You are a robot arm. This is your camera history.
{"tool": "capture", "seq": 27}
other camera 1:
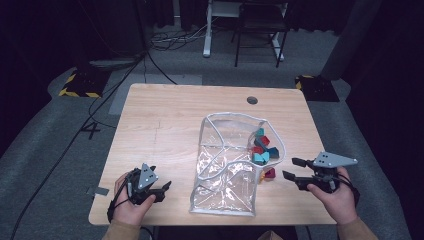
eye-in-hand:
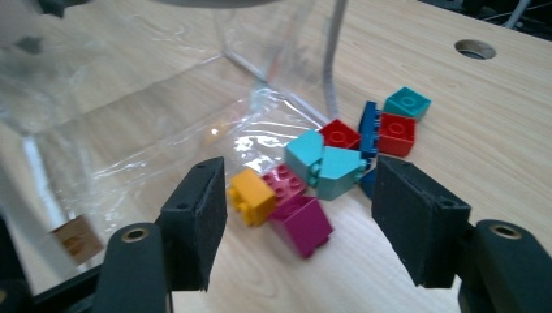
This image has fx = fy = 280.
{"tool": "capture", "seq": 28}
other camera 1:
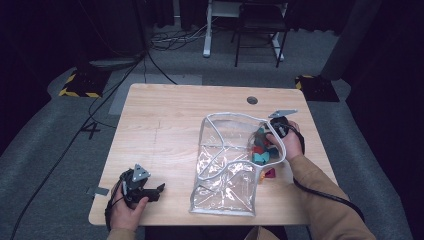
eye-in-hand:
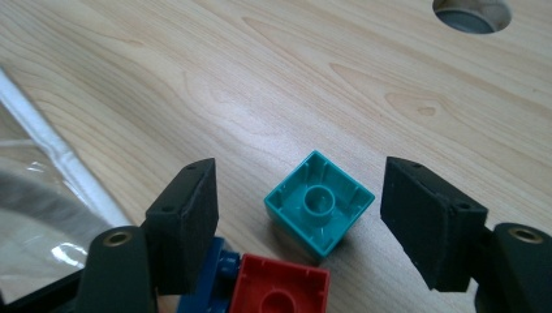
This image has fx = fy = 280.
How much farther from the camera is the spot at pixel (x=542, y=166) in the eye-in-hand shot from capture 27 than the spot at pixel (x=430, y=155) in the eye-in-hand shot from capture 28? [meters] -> 0.11 m
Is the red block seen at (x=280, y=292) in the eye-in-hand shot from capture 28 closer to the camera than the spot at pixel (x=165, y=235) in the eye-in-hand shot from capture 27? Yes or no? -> no
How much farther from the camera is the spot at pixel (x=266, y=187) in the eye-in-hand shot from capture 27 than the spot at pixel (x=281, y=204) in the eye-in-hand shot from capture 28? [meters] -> 0.09 m
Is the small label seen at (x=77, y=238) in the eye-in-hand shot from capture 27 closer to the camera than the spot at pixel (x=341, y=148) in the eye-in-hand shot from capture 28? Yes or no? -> no
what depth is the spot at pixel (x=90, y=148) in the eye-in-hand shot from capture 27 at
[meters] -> roughly 0.28 m
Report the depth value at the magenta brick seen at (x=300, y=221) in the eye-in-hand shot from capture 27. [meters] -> roughly 0.20 m
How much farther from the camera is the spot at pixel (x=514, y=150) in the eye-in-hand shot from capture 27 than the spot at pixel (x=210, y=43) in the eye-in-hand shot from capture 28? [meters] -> 0.07 m
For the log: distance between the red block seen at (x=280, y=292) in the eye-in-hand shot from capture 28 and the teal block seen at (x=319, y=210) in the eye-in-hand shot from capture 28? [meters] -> roughly 0.03 m
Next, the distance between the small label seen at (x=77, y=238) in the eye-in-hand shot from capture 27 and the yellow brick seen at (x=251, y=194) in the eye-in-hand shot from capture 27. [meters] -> roughly 0.11 m
